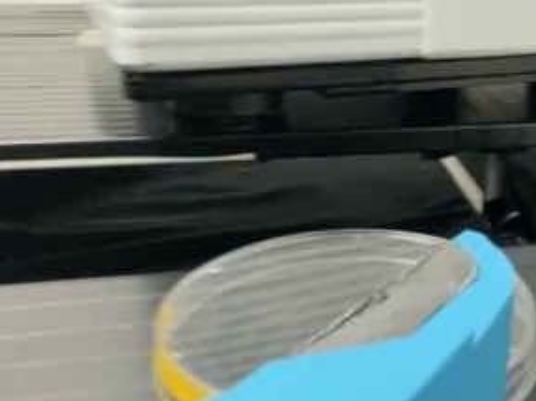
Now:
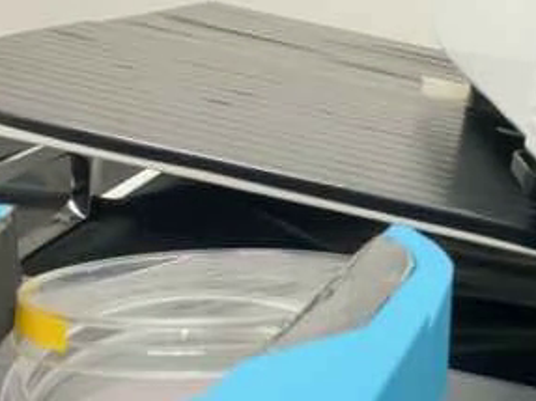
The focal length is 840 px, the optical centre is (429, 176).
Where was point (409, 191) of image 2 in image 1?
[35, 134]
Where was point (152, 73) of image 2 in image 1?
out of view
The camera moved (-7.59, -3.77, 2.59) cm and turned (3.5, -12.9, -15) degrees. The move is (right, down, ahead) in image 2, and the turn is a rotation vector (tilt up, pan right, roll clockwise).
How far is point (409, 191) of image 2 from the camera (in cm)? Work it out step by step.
Match in image 1: (35, 134)
Lens distortion: small
Corrected for the turn = (35, 134) rotated by (-3.5, 12.9, 15) degrees = (262, 117)
Disparity in x = 262 - 409 = -147 px
Pixels from centre = 262 - 429 = -167 px
Depth = (focal length * move right - pixels from centre * move ahead) / disparity = (840 * (-7.59) - (-167) * 2.59) / (-147) = (-6375.6 - (-432.53)) / (-147) = -5943.07 / (-147) = 40.4 cm
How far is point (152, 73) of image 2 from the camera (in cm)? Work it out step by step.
Match in image 1: out of view, so can't triangulate
Depth by eye: about 55.4 cm
